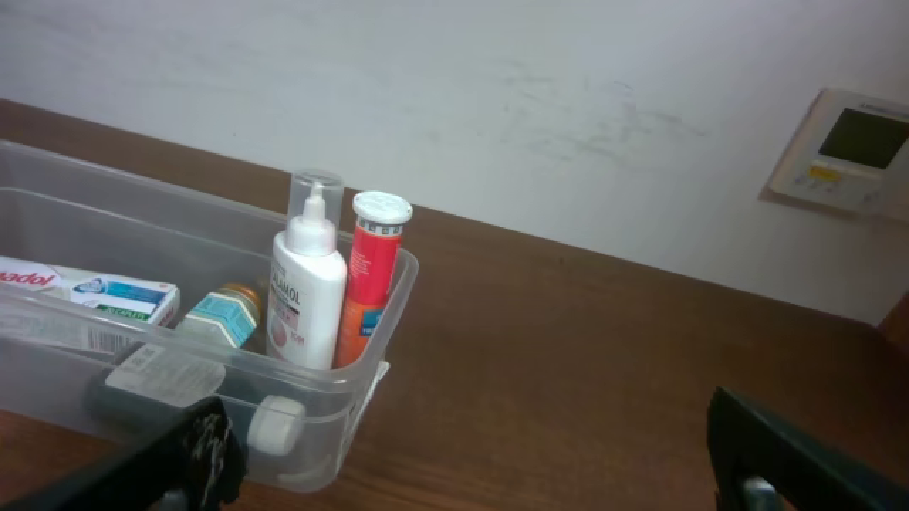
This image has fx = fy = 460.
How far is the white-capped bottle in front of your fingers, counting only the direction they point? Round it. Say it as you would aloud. Seventeen centimetres.
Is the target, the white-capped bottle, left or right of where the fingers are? Left.
